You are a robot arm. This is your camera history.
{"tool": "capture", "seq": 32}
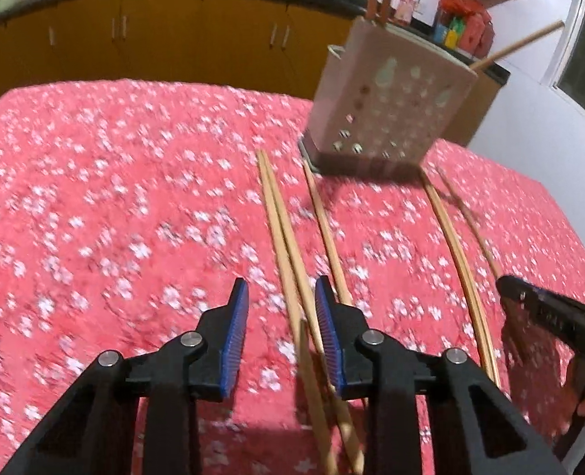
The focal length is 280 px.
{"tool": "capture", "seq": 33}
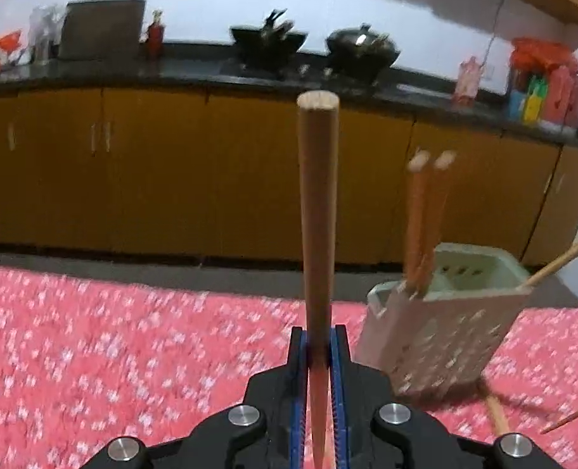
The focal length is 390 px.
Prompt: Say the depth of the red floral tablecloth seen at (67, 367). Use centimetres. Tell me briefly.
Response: The camera is 31.3 centimeters from the red floral tablecloth seen at (67, 367).

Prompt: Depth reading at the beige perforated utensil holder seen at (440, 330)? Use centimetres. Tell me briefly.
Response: About 27.7 centimeters from the camera.

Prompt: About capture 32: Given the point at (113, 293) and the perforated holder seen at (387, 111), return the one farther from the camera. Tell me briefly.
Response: The perforated holder seen at (387, 111) is the farther one.

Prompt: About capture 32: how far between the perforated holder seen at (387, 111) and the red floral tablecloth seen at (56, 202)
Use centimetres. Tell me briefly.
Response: Straight line: 27.5 centimeters.

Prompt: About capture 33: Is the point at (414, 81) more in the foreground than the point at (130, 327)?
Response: no

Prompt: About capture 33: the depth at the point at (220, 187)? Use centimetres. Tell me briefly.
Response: It's roughly 141.1 centimeters from the lens.

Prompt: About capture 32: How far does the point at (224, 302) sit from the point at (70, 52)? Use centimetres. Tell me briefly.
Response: roughly 151.3 centimeters

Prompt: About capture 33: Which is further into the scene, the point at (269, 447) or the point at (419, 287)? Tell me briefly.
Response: Probably the point at (419, 287).

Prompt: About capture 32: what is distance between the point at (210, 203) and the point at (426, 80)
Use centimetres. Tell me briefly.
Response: I get 19.9 centimeters.

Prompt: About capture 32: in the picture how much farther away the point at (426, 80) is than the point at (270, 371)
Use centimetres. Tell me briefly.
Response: Around 4.9 centimeters deeper.

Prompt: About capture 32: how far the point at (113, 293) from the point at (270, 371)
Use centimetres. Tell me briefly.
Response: roughly 9.6 centimeters

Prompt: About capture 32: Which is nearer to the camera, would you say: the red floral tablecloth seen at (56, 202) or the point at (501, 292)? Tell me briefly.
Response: Closer: the red floral tablecloth seen at (56, 202)

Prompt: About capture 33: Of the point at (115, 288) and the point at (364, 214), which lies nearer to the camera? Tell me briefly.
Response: the point at (115, 288)

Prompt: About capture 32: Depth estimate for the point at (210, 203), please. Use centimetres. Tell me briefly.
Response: It's 19.5 centimeters away.

